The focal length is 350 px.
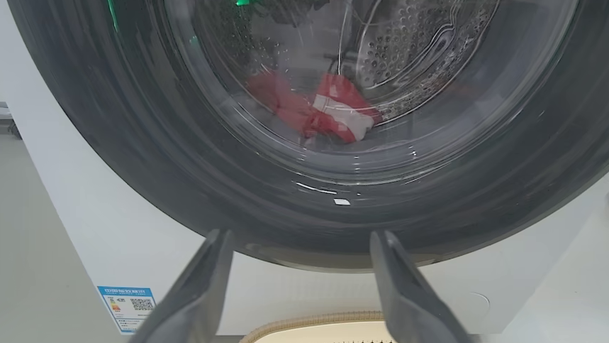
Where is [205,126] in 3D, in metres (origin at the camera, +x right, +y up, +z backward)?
(-0.081, 0.036, -0.285)

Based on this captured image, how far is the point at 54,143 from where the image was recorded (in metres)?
0.290

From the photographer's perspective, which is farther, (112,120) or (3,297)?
(3,297)

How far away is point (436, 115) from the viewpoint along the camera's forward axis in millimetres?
335

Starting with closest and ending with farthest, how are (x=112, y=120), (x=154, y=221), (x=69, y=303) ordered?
1. (x=112, y=120)
2. (x=154, y=221)
3. (x=69, y=303)

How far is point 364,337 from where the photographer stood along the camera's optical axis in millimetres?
393

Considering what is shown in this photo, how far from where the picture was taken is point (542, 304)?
58.4 cm

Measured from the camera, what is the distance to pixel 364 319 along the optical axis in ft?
1.260

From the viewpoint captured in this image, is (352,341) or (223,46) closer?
(223,46)

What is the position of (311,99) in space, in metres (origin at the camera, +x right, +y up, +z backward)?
(0.008, 0.075, -0.367)

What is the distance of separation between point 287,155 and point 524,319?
0.517 m

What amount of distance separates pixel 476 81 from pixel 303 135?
0.563 ft

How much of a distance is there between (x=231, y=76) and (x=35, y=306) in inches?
19.64

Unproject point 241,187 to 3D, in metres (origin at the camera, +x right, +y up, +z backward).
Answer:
(-0.054, -0.015, -0.298)

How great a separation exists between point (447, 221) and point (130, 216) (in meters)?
0.302

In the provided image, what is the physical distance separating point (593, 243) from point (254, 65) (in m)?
0.826

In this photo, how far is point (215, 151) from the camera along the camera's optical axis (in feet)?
0.946

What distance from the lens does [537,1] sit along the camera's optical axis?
25.4 cm

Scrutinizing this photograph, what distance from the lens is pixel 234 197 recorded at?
11.71 inches

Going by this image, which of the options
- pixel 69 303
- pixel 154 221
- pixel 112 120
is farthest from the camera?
pixel 69 303

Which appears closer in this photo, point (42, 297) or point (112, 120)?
point (112, 120)

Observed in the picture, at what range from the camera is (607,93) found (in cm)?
24.4

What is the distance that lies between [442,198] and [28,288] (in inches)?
25.07
